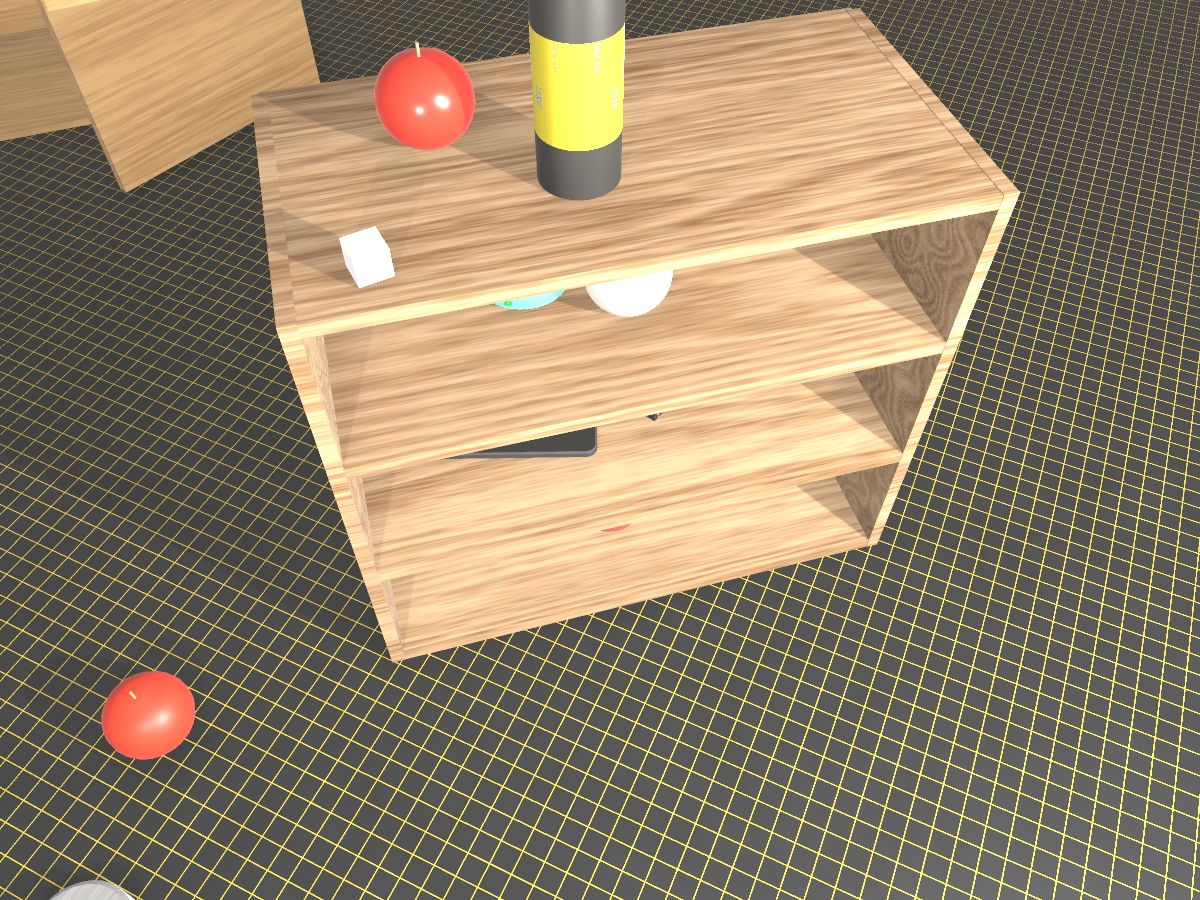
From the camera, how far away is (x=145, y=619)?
0.99 metres

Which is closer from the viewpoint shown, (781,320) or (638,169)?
(638,169)

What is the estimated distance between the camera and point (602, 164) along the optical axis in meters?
0.67

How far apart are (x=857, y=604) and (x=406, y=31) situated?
1.26 metres

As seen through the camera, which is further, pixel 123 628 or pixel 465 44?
pixel 465 44

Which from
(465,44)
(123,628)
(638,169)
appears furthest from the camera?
(465,44)

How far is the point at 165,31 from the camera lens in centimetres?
133.4

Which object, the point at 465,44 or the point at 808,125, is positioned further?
the point at 465,44

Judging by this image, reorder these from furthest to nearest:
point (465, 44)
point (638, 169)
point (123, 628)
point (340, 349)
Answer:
point (465, 44) → point (123, 628) → point (340, 349) → point (638, 169)

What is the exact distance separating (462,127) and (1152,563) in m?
0.83

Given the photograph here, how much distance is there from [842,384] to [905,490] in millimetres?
187

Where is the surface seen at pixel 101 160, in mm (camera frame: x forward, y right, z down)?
(1460, -734, -426)

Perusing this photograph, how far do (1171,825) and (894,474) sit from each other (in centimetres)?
38.3

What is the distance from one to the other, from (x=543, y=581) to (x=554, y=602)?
0.03 metres

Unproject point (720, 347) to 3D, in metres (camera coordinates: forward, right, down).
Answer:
(0.803, 0.098, -0.083)

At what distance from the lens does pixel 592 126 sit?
25.35 inches

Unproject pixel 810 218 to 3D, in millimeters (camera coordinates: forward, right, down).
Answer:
(677, 144, -158)

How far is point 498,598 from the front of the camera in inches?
38.99

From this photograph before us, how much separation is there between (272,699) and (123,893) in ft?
0.65

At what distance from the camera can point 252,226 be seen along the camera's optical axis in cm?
136.7

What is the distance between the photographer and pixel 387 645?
3.058ft

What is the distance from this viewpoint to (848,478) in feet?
3.45

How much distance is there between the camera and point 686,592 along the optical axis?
101.0 centimetres
